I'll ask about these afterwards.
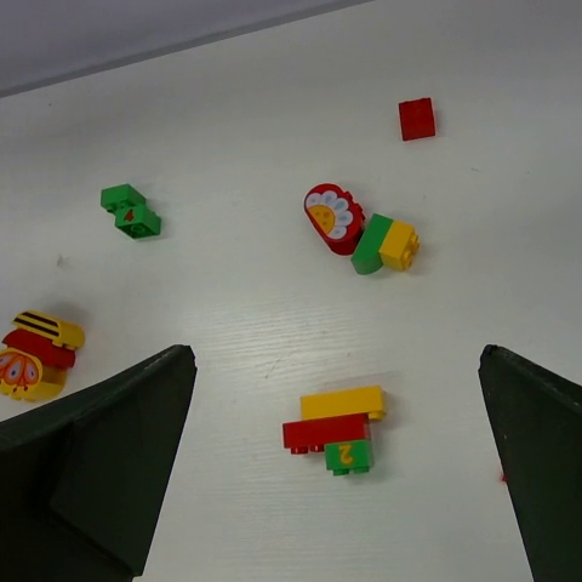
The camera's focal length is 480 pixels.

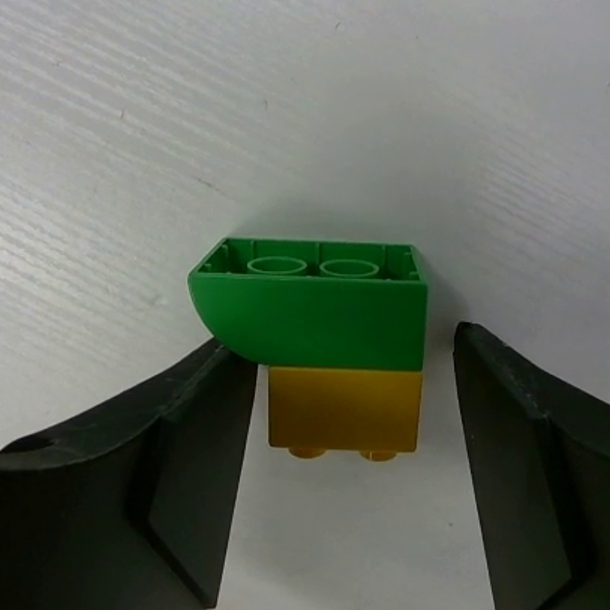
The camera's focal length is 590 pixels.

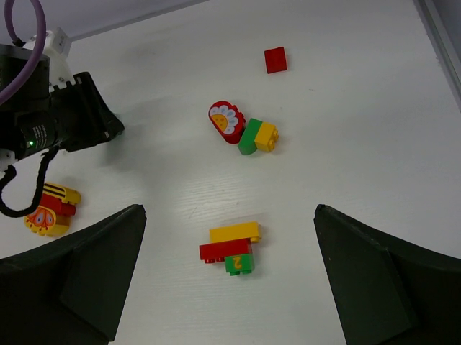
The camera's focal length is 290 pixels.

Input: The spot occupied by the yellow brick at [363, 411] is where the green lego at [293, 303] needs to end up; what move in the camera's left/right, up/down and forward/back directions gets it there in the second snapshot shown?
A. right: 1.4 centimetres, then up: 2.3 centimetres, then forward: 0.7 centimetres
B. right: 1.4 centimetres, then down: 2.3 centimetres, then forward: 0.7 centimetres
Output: B
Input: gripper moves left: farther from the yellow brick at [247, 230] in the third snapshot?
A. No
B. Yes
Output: B
